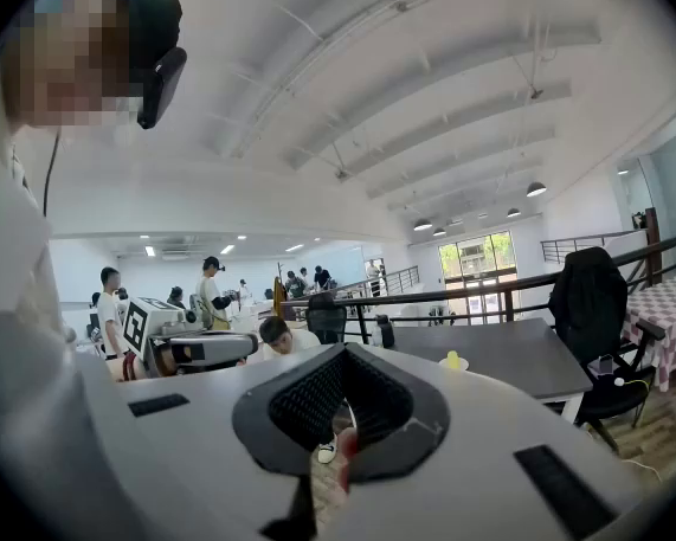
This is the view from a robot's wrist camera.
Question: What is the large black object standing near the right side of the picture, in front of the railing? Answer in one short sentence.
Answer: It is a black office chair with armrests.

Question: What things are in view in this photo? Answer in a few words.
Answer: Gripper, people, tables, chairs, railing, hanging lamps, windows

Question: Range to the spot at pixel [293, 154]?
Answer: 2.76m

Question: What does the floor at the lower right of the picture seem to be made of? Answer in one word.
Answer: Wood

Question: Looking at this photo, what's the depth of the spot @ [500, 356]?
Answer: 0.65m

